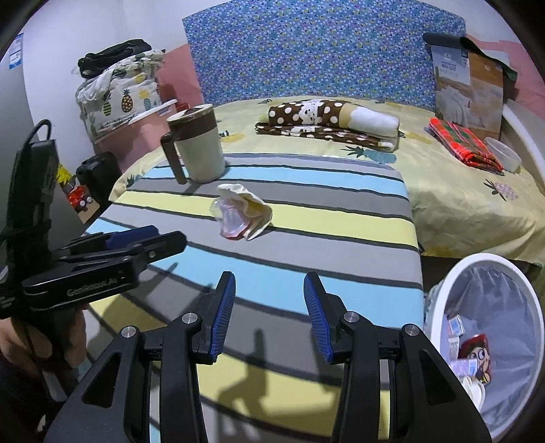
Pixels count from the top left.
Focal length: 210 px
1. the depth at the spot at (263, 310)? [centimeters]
18.5 cm
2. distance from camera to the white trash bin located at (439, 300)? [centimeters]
14.3 cm
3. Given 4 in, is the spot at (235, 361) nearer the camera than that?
No
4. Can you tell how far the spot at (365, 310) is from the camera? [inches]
6.5 in
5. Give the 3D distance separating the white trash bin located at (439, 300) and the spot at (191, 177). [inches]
16.7 in
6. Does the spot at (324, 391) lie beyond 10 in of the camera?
No
